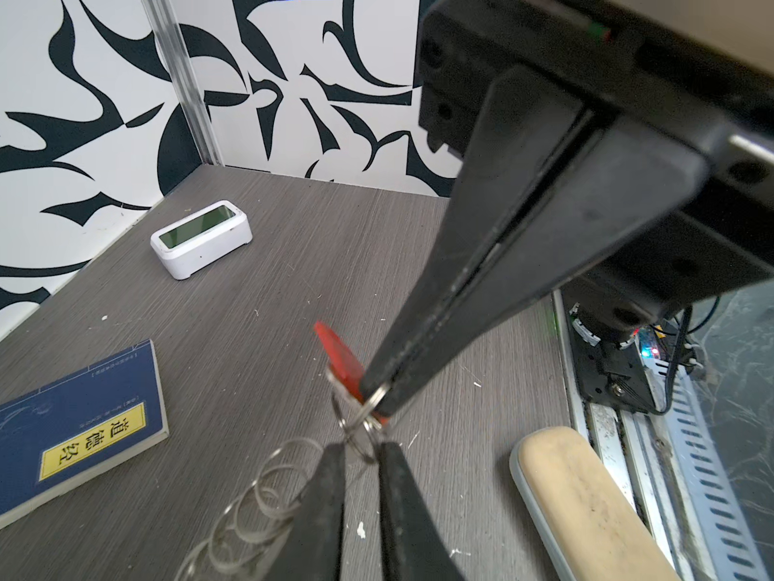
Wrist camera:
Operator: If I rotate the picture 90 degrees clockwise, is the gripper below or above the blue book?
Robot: below
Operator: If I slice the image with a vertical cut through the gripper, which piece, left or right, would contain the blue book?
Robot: left
